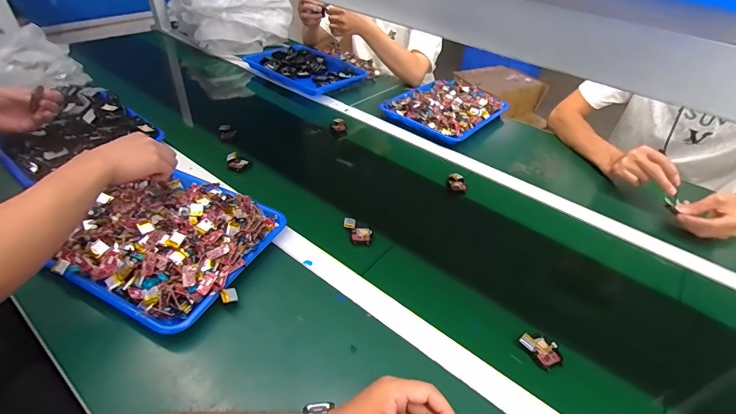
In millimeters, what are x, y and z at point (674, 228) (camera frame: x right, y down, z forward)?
(610, 43, 724)

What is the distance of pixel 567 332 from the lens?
1216 millimetres

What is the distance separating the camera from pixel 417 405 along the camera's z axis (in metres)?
0.367

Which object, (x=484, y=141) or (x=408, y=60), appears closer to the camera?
(x=484, y=141)

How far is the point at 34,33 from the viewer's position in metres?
0.810

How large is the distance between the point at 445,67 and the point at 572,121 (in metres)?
1.729

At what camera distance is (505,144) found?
953mm

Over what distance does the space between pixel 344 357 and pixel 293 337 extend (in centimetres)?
7.1

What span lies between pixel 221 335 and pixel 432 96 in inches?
30.64

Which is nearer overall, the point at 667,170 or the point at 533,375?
the point at 533,375

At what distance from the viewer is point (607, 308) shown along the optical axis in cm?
114.9

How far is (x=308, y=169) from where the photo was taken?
4.354ft

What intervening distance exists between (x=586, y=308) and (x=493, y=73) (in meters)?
1.642

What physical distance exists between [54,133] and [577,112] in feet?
3.777

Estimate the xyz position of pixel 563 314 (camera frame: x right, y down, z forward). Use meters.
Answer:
(0.654, 0.360, 1.217)

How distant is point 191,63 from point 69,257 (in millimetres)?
1027

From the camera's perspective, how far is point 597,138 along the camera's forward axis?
0.836 meters

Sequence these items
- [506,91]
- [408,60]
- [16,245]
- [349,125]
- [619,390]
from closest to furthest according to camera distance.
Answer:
[16,245] → [619,390] → [408,60] → [349,125] → [506,91]

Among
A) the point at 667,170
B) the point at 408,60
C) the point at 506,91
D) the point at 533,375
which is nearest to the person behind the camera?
the point at 533,375

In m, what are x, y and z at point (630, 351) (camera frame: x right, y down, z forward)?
(0.795, 0.438, 1.103)

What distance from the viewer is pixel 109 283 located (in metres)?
0.496

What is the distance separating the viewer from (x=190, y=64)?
4.314 ft

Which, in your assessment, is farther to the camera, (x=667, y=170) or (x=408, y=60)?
(x=408, y=60)
